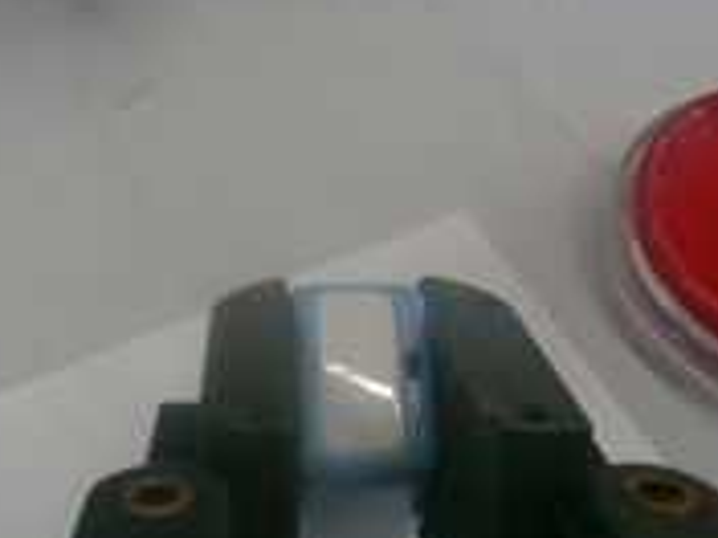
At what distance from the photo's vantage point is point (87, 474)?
0.498 feet

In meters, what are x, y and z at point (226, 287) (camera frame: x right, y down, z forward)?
(-0.027, 0.004, 0.178)

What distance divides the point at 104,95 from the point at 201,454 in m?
0.160

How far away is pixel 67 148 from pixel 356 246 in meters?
0.073

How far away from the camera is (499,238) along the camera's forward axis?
188 millimetres

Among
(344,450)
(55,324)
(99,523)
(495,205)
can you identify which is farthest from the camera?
(495,205)

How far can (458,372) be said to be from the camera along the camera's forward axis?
0.272 feet

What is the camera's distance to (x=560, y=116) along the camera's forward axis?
0.210 metres

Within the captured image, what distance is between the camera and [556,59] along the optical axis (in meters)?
0.223

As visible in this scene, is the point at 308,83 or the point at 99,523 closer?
the point at 99,523

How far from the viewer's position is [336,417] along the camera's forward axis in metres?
0.088

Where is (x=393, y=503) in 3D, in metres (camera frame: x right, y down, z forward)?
(0.003, 0.024, 0.089)

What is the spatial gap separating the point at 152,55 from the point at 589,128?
0.108m

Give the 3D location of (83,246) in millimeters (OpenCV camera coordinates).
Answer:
(-59, -5, 184)

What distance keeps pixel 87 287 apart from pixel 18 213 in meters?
0.028

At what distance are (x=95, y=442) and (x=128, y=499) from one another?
94 mm

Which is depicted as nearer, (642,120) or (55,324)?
(55,324)

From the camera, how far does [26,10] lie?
235 mm

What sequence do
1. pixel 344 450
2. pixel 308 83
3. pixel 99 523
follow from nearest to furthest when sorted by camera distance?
pixel 99 523
pixel 344 450
pixel 308 83

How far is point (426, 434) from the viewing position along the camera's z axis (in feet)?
0.287

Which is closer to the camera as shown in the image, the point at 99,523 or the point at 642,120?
the point at 99,523

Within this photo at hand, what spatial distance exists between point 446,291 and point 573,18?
156mm

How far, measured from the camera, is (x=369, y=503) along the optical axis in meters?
0.089
